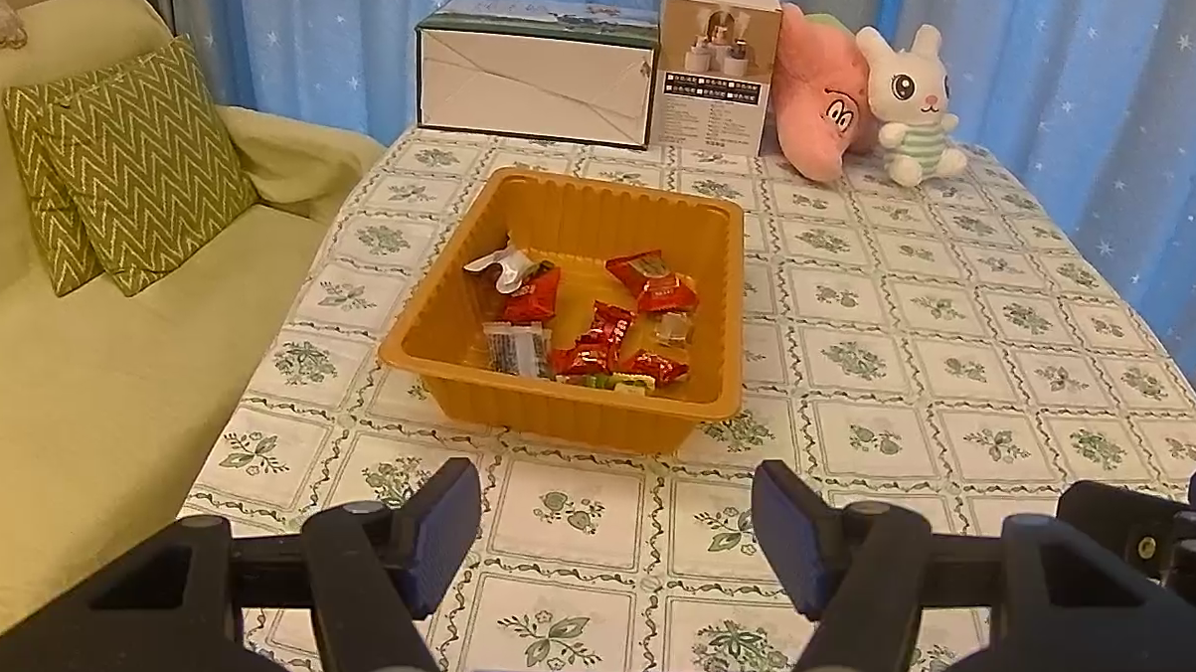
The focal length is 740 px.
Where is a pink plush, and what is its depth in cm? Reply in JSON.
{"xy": [820, 71], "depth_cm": 83.0}
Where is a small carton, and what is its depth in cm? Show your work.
Location: (715, 30)
Edges: (660, 60), (771, 75)
Apparent span = √((771 - 660)² + (75 - 60)²) = 112 px
Actual span ≈ 13.0 cm
Distance from the camera = focal length × actual span / apparent span = 740 × 13.0 / 112 = 85.9 cm
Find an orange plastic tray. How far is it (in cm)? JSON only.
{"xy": [577, 223], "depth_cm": 64.1}
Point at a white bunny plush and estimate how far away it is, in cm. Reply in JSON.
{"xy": [909, 88], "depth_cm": 79.3}
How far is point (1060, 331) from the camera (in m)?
0.62
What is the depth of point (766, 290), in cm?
63.5
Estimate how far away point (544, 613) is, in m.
0.37
